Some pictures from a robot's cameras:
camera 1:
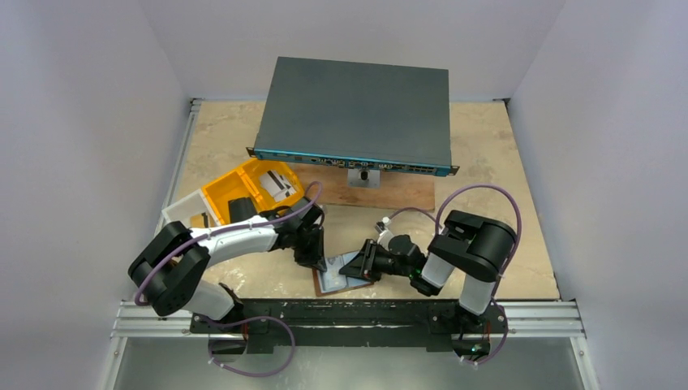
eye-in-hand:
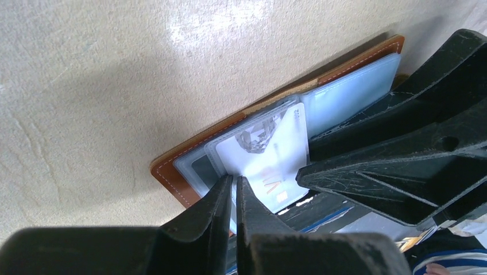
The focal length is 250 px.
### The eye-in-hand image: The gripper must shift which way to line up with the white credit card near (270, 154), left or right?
right

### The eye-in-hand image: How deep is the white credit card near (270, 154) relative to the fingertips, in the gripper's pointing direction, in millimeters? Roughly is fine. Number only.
13

